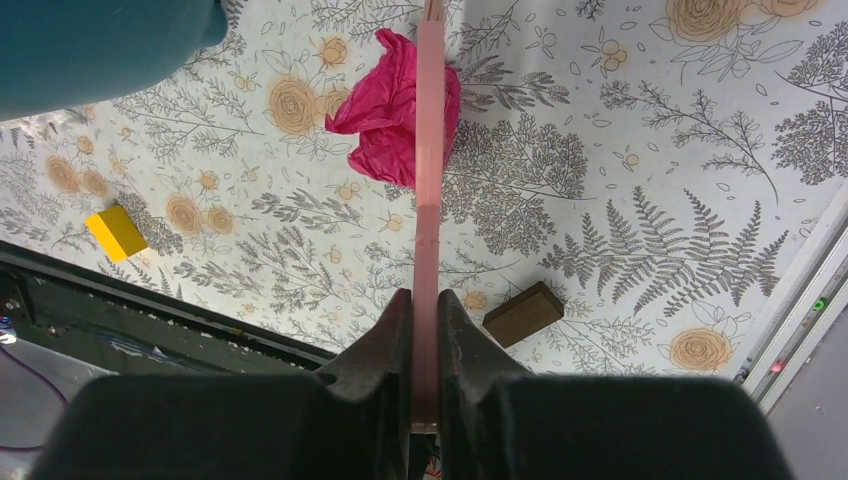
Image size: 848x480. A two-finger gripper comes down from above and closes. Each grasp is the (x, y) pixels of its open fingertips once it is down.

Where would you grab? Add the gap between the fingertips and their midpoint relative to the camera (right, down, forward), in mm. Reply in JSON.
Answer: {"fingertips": [[503, 290], [542, 334]], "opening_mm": 50, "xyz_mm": [77, 55, 352]}

